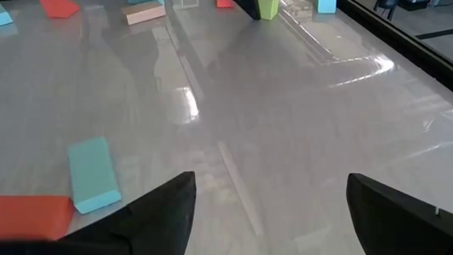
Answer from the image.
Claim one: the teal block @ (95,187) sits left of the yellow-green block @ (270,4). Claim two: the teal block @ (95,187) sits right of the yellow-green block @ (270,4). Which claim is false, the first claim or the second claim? the second claim
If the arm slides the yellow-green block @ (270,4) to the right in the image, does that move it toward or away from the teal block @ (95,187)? away from
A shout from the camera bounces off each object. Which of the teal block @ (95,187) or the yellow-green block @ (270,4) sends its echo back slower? the yellow-green block
